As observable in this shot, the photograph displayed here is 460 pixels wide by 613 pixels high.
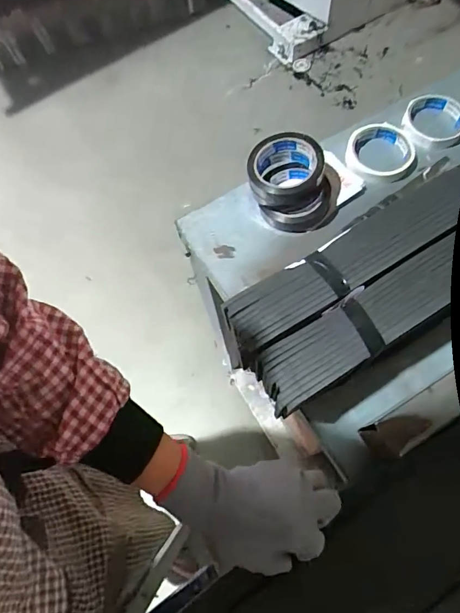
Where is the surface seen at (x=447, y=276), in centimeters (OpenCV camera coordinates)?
(21.9, -3.0, 42.8)

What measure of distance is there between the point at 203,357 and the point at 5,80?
168.5 centimetres

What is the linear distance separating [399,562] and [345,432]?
5.29 inches

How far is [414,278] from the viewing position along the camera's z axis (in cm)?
43.0

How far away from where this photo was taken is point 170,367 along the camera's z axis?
140.5 centimetres

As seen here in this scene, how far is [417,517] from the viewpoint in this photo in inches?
15.99

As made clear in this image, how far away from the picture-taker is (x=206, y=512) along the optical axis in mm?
353

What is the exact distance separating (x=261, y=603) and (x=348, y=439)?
187mm

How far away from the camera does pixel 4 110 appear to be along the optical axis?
212.0 centimetres

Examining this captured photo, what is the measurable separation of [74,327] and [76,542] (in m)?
0.200

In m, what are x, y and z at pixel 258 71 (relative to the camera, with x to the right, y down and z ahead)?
(0.124, -0.997, 1.837)

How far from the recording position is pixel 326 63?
1819mm

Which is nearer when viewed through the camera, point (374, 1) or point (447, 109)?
point (447, 109)

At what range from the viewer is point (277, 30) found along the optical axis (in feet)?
5.788

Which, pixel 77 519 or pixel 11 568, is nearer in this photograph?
pixel 11 568

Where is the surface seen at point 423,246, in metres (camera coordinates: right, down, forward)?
(0.199, -0.062, 0.440)

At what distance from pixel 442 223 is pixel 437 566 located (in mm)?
329

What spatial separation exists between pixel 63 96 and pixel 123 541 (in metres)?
2.106

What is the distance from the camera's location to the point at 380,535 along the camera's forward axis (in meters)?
0.411

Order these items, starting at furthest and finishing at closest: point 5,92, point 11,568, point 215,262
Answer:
point 5,92 > point 215,262 > point 11,568

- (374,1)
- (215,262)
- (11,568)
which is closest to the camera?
(11,568)

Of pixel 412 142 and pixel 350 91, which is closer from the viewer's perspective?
pixel 412 142

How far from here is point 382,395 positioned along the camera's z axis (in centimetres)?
48.9
